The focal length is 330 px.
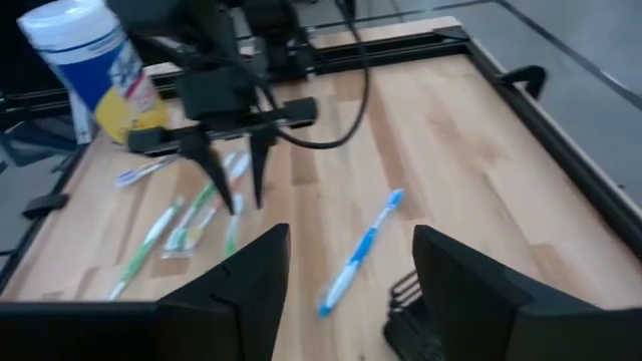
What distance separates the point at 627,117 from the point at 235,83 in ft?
7.337

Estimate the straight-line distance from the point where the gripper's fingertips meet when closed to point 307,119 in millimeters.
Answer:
224

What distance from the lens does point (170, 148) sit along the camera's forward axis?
1.119 feet

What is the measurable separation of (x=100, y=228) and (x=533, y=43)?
2.796 m

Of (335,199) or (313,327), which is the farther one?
(335,199)

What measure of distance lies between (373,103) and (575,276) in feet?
1.222

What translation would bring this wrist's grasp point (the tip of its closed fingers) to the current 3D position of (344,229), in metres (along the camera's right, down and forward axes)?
(0.019, 0.041, 0.293)

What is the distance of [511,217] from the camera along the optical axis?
0.387m

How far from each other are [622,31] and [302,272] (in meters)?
3.111

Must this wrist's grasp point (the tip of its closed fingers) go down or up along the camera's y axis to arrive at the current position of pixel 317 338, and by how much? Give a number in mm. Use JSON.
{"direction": "down", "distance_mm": 136}

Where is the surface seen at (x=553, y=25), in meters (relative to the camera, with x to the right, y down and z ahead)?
(1.767, -1.184, 2.454)

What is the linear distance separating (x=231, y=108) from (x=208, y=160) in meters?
0.063

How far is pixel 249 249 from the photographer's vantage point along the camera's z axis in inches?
3.35

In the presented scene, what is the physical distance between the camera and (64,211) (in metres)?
0.473

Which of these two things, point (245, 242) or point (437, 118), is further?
point (437, 118)

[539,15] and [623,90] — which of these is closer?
[623,90]

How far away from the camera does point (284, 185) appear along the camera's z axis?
1.518 feet

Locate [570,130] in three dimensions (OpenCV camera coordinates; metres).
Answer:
(1.302, -0.263, 1.685)

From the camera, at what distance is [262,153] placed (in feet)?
1.050

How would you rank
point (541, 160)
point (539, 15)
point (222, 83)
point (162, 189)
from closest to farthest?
1. point (222, 83)
2. point (541, 160)
3. point (162, 189)
4. point (539, 15)

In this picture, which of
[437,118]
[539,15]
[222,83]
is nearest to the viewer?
[222,83]

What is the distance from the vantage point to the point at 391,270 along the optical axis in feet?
1.180

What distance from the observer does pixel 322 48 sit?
0.690 meters

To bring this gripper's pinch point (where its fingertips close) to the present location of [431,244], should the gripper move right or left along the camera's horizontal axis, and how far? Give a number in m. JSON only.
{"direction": "right", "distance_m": 0.020}

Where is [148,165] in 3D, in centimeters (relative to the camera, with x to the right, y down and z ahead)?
(-27.4, -2.4, 51.7)

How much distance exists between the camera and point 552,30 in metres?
2.411

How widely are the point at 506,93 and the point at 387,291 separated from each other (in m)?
0.396
